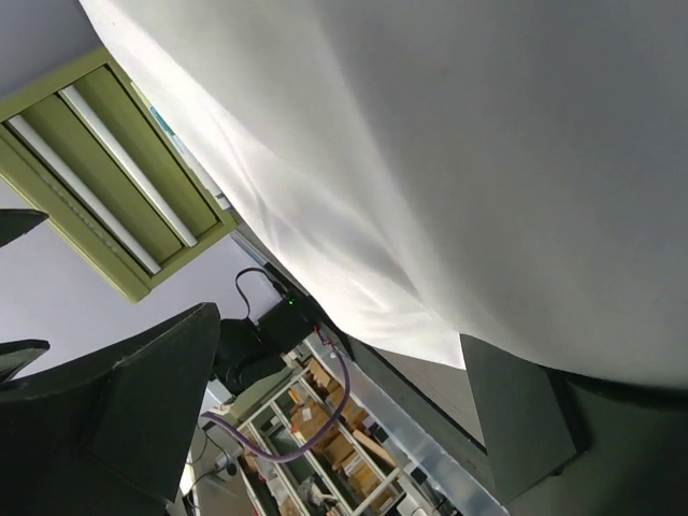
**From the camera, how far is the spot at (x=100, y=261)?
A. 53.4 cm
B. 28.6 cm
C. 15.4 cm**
A

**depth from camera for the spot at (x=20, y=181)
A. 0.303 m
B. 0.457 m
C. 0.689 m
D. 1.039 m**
B

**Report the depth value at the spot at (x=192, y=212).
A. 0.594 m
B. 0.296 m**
A

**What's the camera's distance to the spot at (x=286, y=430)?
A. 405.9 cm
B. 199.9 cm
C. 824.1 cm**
A

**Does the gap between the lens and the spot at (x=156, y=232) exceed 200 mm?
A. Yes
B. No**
A

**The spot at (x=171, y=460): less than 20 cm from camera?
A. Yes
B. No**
A

